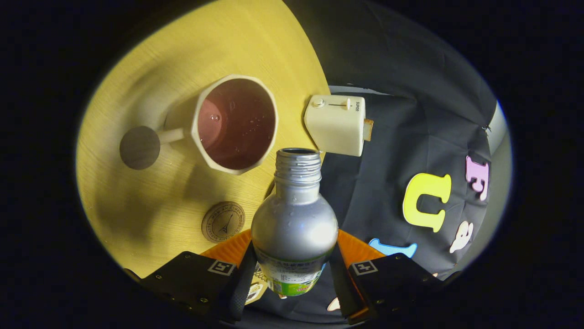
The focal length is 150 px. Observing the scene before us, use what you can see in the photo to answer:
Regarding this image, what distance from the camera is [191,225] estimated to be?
0.176 metres

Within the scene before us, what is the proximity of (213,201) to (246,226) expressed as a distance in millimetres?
109

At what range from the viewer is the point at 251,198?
29.1cm

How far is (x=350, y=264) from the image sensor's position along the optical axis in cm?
7.6

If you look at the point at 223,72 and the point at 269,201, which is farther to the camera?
the point at 223,72

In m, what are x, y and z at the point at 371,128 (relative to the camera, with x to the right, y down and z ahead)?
(0.233, -0.149, 0.401)

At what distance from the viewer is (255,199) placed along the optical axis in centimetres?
30.2

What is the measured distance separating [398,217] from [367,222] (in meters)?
0.149

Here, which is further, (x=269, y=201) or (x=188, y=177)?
(x=188, y=177)

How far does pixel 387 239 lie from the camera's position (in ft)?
1.674

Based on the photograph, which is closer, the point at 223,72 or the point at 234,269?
the point at 234,269

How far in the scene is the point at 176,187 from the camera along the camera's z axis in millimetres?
154

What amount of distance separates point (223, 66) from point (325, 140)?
0.381 metres

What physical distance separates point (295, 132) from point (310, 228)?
355 millimetres

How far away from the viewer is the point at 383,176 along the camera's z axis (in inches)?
23.76

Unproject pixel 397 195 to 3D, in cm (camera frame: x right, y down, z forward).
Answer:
(46.1, 13.1, 55.6)

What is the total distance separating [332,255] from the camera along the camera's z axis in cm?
10.3

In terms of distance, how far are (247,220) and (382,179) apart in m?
0.594

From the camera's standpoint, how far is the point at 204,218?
19.8cm

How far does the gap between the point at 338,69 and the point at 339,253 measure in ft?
3.011

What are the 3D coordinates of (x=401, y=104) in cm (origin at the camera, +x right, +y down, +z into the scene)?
(64.8, -46.1, 65.1)

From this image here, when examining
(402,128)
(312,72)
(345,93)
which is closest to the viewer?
(312,72)

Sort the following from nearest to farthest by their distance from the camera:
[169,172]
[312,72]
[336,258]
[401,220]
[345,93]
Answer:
[336,258] → [169,172] → [312,72] → [401,220] → [345,93]
